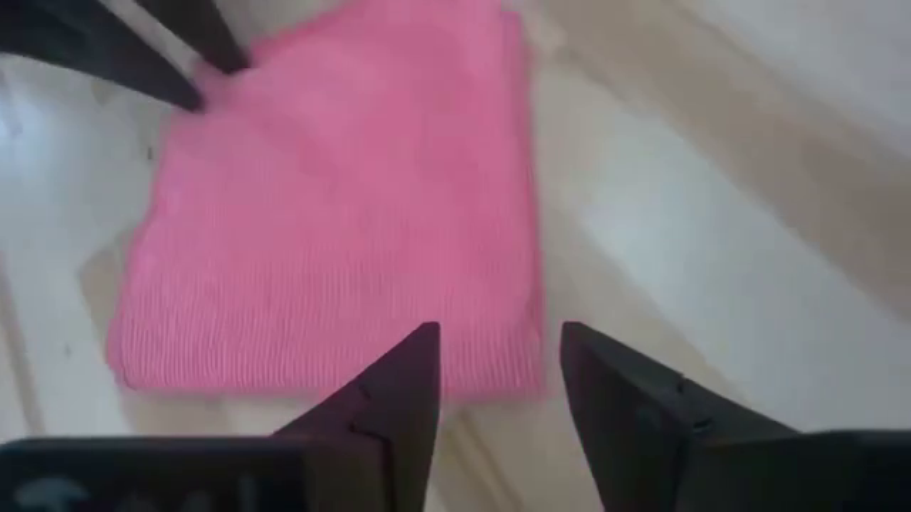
| shift to point the jaws at the pink towel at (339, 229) (inches; positive means left and up) | [2.2, 0.2] |
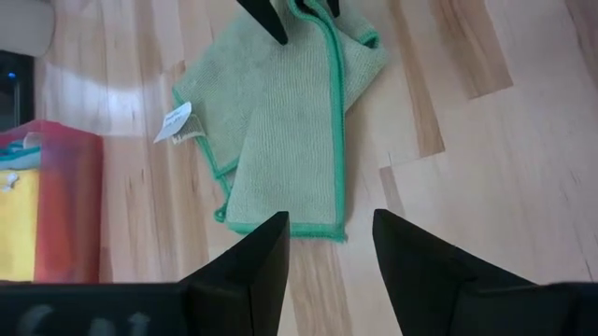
| shift to point the jaws at the white label at (175, 119) (inches; use signs: + is left and up) | [5.1, 0.1] |
